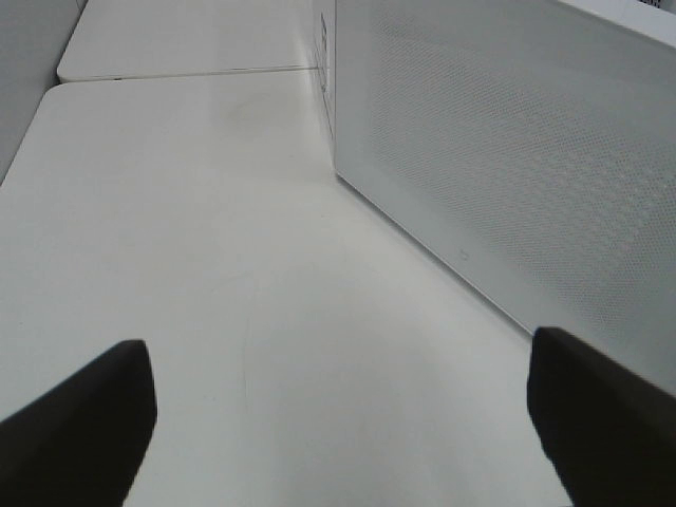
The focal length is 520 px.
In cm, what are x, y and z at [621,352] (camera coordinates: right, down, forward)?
(18.9, 8.0, 34.8)

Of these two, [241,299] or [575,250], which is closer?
[575,250]

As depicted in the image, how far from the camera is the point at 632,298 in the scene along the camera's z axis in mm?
321

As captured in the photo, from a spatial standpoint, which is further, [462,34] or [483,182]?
[483,182]

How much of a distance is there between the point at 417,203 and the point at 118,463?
38.0cm

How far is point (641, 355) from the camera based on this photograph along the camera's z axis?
33.5 cm

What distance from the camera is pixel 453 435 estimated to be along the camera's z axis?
367 millimetres

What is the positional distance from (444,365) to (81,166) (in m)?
0.43

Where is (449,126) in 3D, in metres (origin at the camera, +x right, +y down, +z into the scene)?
(0.083, -0.076, 0.383)

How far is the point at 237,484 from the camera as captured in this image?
34.5 cm

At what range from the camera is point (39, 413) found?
0.284 ft

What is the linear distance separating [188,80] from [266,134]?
0.17 meters

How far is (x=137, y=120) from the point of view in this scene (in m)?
0.63

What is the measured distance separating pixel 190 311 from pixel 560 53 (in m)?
0.33

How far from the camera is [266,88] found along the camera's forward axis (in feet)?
2.23

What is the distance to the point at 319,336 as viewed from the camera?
42.2cm

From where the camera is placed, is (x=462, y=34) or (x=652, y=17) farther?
(x=462, y=34)

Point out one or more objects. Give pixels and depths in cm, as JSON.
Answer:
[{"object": "open door", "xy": [507, 160], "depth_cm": 35.2}]
